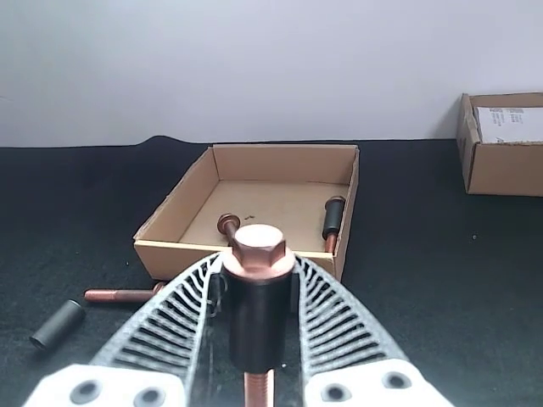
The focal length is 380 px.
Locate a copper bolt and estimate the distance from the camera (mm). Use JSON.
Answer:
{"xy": [256, 246], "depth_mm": 111}

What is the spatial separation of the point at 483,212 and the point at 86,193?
42.2cm

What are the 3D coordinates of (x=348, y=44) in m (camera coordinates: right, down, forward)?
(0.072, -0.173, 0.416)

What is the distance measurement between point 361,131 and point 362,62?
0.083 m

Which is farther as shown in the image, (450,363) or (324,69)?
(324,69)

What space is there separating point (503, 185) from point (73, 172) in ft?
1.639

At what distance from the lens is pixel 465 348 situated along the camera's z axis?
23.2 centimetres

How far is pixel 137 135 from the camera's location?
1.799 feet

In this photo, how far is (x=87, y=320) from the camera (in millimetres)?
289

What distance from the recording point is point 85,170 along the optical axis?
1.650ft

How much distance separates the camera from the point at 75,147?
1.884 ft

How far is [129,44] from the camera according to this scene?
0.472 meters

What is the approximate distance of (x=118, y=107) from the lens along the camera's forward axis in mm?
528

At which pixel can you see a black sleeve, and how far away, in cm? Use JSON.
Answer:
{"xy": [255, 318], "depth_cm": 11.7}

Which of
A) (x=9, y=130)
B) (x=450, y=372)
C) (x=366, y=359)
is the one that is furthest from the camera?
(x=9, y=130)

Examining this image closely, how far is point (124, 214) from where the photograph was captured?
0.404 meters

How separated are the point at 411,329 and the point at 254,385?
5.77 inches

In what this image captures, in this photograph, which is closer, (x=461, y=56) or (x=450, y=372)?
(x=450, y=372)

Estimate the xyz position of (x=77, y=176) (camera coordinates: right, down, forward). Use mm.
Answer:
(-261, -35, 491)
